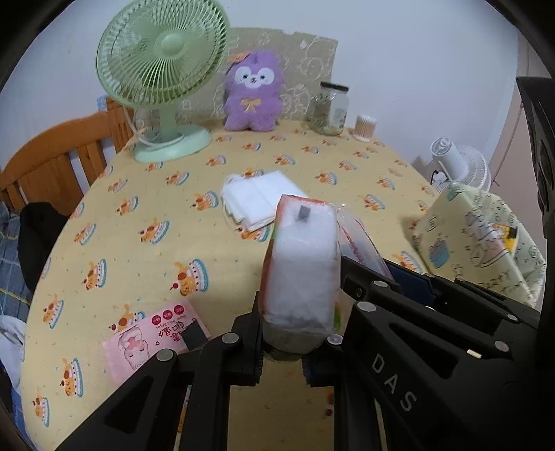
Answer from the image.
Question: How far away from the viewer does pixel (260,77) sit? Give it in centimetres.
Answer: The camera is 38.1 cm from pixel (260,77).

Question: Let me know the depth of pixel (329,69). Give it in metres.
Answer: Maybe 0.443 m.

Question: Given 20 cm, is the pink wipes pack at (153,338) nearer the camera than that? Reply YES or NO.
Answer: YES

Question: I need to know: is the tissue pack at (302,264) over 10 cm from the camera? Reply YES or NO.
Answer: NO

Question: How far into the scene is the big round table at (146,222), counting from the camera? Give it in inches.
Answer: Around 8.8 in.

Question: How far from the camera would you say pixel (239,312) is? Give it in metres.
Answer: That's 0.167 m.

